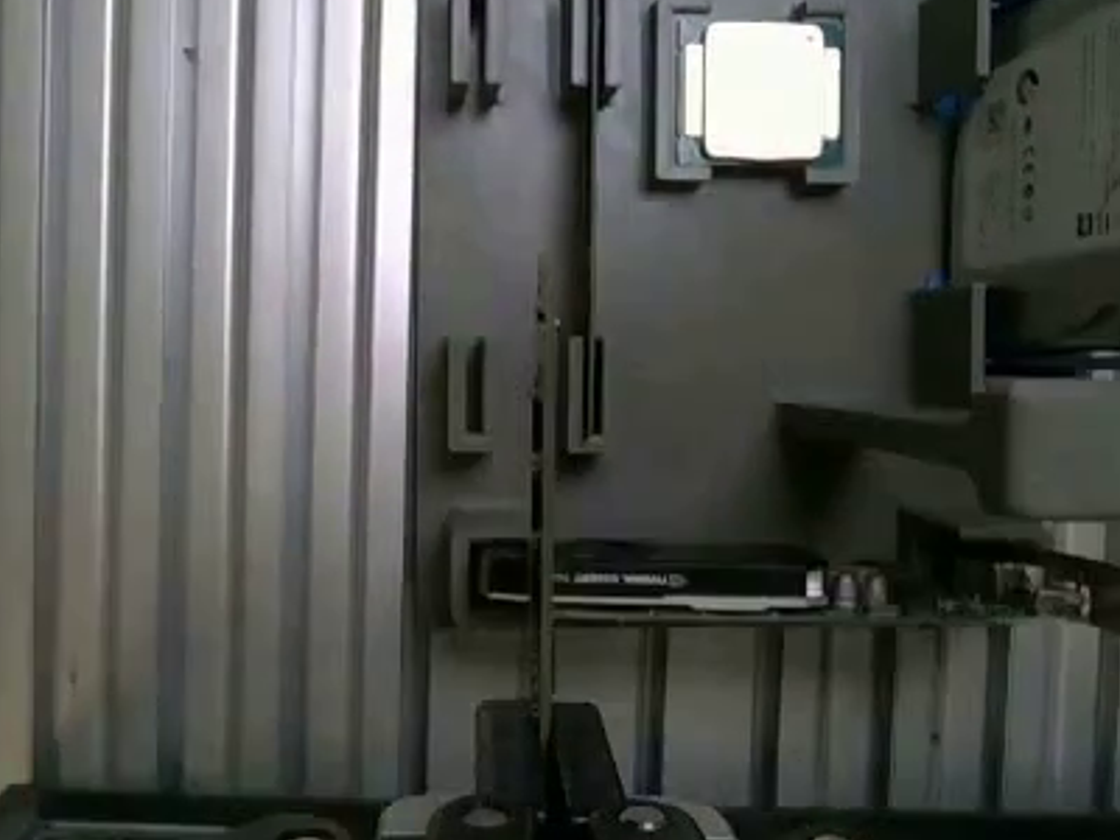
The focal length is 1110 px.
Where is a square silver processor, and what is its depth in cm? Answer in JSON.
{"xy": [763, 79], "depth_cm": 34.0}
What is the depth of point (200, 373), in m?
0.354
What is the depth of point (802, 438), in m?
0.340
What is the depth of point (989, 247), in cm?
33.1
